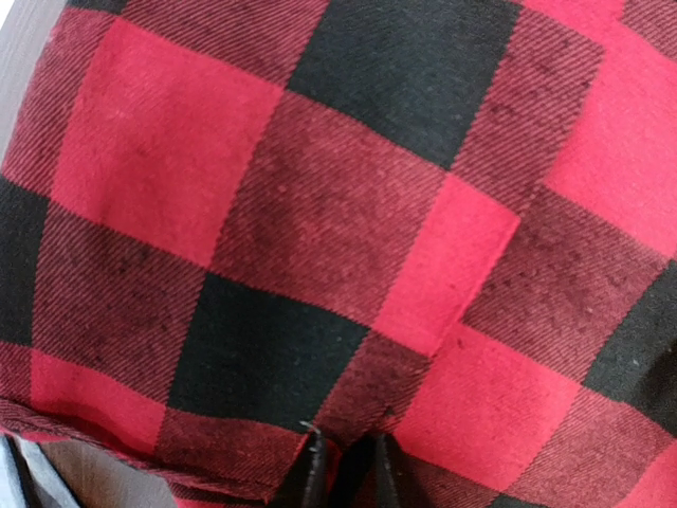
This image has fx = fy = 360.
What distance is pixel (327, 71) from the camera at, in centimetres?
6.0 centimetres
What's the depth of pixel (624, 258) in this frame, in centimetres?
6.4 centimetres
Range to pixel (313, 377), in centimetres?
8.3 centimetres
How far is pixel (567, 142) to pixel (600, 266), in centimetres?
2.9 centimetres
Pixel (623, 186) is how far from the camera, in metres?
0.060 metres
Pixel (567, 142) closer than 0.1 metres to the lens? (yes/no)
yes
